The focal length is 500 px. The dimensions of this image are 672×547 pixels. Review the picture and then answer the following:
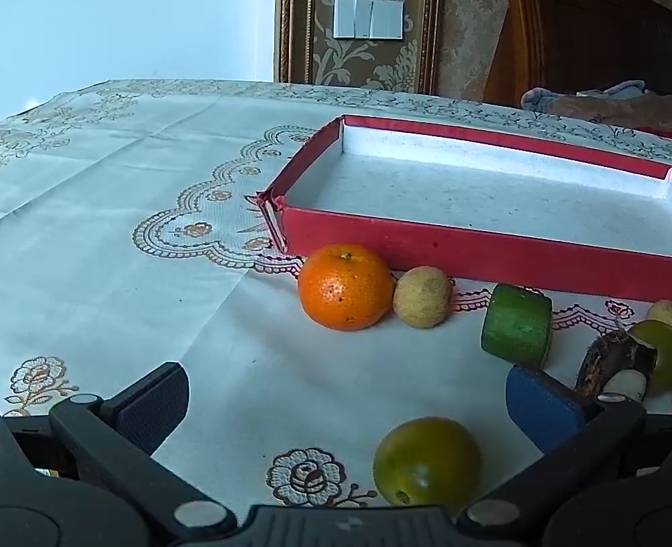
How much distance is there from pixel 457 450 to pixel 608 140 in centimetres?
59.2

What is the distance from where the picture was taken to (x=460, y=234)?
0.25 meters

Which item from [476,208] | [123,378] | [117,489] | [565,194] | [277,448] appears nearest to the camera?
[117,489]

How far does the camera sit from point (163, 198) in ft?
1.12

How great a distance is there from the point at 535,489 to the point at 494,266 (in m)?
0.20

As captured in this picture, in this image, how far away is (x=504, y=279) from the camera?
0.26m

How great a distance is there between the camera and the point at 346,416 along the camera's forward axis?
183mm

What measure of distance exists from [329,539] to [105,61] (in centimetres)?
98.8

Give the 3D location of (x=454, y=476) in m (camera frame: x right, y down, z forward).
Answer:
(0.034, 0.060, 0.136)

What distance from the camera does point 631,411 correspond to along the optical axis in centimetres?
8.8

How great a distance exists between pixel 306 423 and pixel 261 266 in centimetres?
11.2

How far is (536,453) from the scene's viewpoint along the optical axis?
16.8 centimetres

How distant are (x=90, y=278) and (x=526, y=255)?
0.23 metres

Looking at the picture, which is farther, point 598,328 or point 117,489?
point 598,328

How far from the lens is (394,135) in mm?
416

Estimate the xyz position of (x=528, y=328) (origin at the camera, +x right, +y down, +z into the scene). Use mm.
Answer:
(81, 24, 198)

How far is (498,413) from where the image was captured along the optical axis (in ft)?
0.61

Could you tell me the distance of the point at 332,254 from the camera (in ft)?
0.74

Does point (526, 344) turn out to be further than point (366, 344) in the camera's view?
No

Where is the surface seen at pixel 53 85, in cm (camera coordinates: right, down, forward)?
(-54.1, -34.8, 79.3)

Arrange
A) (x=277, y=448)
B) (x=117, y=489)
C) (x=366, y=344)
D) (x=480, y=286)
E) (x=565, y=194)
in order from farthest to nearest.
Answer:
(x=565, y=194), (x=480, y=286), (x=366, y=344), (x=277, y=448), (x=117, y=489)

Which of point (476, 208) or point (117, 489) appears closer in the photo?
point (117, 489)

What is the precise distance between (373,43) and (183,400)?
3.402 ft
